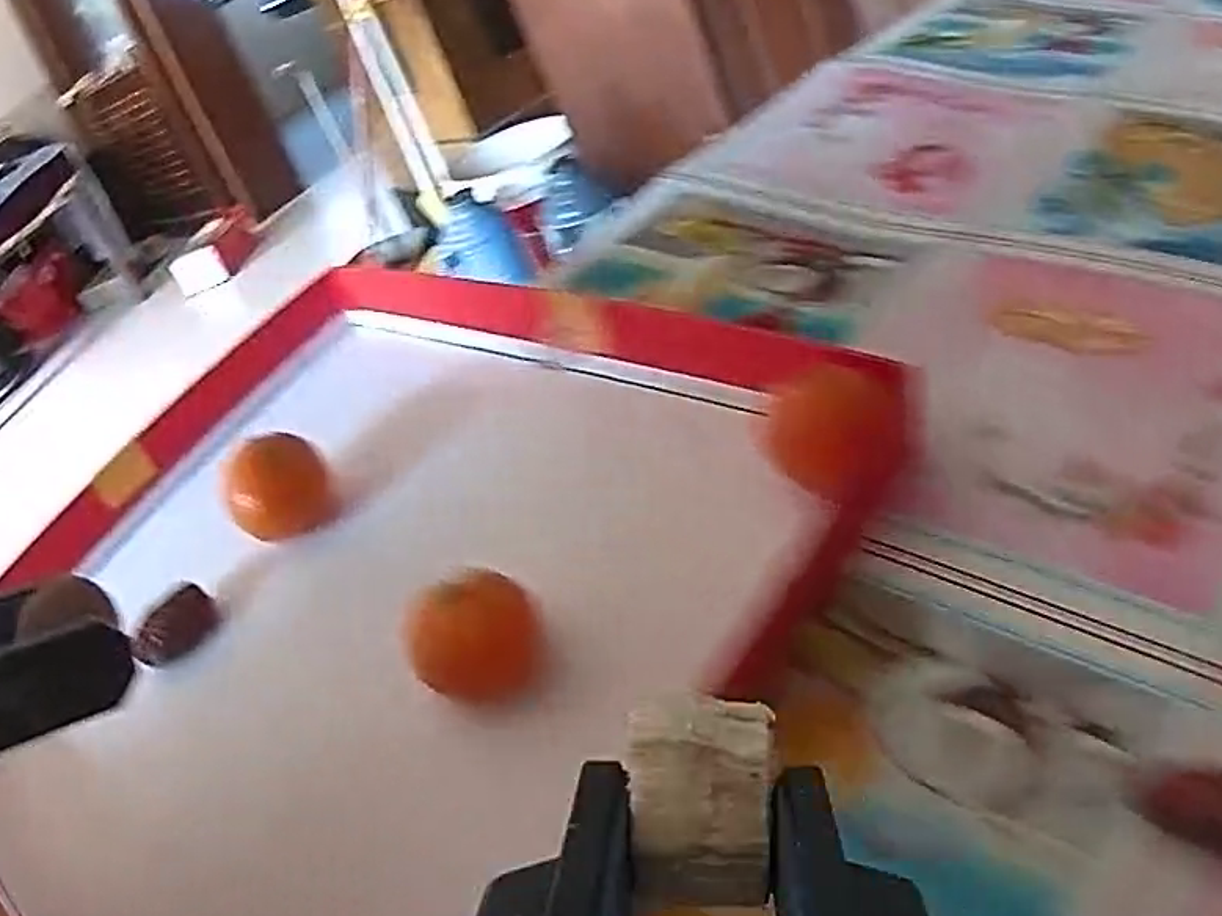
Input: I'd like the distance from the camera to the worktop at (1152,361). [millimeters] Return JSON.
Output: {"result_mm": 263}
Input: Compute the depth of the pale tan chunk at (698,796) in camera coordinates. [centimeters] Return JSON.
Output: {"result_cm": 11.3}
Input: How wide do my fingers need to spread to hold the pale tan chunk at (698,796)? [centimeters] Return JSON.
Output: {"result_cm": 1.7}
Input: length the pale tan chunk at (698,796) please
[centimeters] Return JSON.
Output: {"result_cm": 2.7}
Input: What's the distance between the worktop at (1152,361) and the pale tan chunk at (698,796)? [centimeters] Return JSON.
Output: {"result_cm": 21.9}
